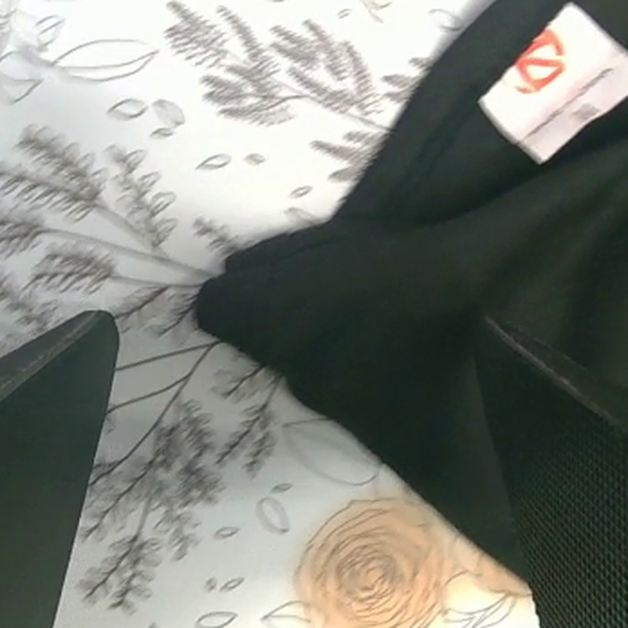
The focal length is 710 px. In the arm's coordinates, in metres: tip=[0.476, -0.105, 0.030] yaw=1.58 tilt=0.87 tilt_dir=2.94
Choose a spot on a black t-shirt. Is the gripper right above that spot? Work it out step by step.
Black t-shirt: at (347, 331)
Spot straight below the gripper: (280, 326)
Gap right in the picture ~ 0.016 m
Gap up in the picture ~ -0.002 m
Picture right, in the arm's axes = (cos(yaw), sin(yaw)) = (cos(1.58), sin(1.58)) = (-0.009, 1.000)
Picture up, in the arm's axes = (-sin(yaw), cos(yaw)) = (-1.000, -0.009)
Move = gap right * picture right + gap up * picture up = 0.016 * (-0.009, 1.000) + (-0.002) * (-1.000, -0.009) = (0.002, 0.016) m
Target = tip + move = (0.476, -0.105) + (0.002, 0.016) = (0.478, -0.089) m
Length of the move = sqrt(0.002**2 + 0.016**2) = 0.016 m
Lined up (within 0.02 m)? 0.016 < 0.02, so yes
